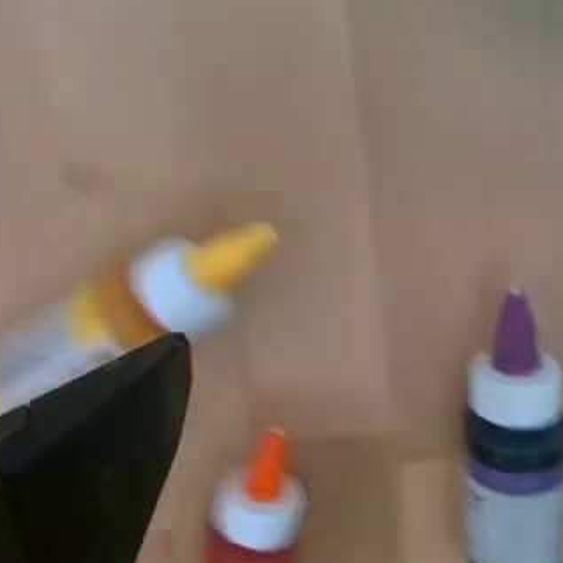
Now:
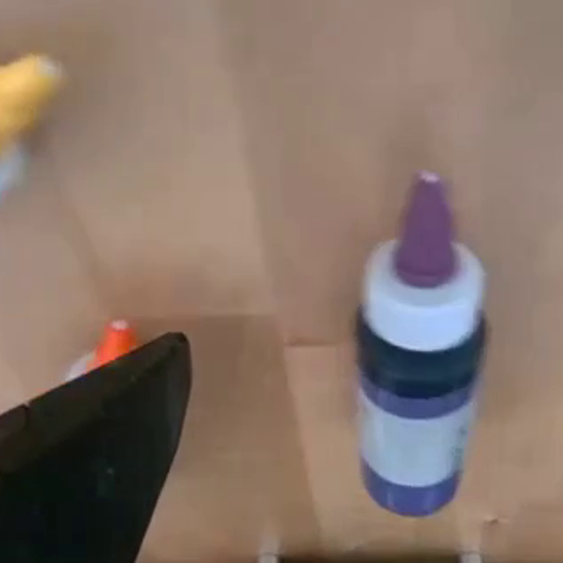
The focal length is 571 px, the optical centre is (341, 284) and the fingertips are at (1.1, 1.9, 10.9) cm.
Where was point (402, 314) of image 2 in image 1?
[502, 395]
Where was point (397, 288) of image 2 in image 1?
[498, 376]
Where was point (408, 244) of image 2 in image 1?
[503, 345]
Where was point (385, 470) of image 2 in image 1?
out of view
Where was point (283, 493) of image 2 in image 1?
out of view
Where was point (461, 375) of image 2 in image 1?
[553, 451]
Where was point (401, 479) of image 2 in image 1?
out of view
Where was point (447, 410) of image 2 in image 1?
[545, 488]
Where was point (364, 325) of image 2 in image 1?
[472, 412]
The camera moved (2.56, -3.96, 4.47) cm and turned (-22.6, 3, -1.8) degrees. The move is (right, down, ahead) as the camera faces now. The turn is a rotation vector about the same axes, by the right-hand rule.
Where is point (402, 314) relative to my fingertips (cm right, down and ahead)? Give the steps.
In image 1: (502, 395)
Lens distortion: small
Corrected for the turn = (502, 395) rotated by (22.6, -3, 1.8) degrees = (470, 171)
Shift in y = 171 - 314 = -143 px
Pixels from centre = 171 - 284 = -113 px
Depth = (focal length × move down - pixels from centre × move ahead) / shift = (571 × (-3.96) - (-113) × 4.47) / (-143) = (-2261.16 - (-505.11)) / (-143) = -1756.05 / (-143) = 12.3 cm
Right of the camera = (x - centre x) × depth / focal length = (402 - 341) × 12.3 / 571 = 1.3 cm
Down from the camera = (y - centre y) × depth / focal length = (314 - 284) × 12.3 / 571 = 0.6 cm
From the fingertips = (right, down, depth) - fingertips = (1.3, 0.6, 12.3) - (1.1, 1.9, 10.9) = (0.2, -1.3, 1.4) cm
Is that point where the fingertips would close? no
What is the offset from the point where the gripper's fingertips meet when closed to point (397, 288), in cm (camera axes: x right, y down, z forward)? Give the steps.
In image 1: (498, 376)
Lens distortion: small
Corrected for the turn = (498, 376) rotated by (22.6, -3, 1.8) degrees = (468, 152)
Shift in y = 152 - 288 = -136 px
Pixels from centre = 152 - 284 = -132 px
Depth = (focal length × move down - pixels from centre × move ahead) / shift = (571 × (-3.96) - (-132) × 4.47) / (-136) = (-2261.16 - (-590.04)) / (-136) = -1671.12 / (-136) = 12.3 cm
Right of the camera = (x - centre x) × depth / focal length = (397 - 341) × 12.3 / 571 = 1.2 cm
Down from the camera = (y - centre y) × depth / focal length = (288 - 284) × 12.3 / 571 = 0.1 cm
From the fingertips = (right, down, depth) - fingertips = (1.2, 0.1, 12.3) - (1.1, 1.9, 10.9) = (0.1, -1.8, 1.4) cm
Is that point where the fingertips would close? no
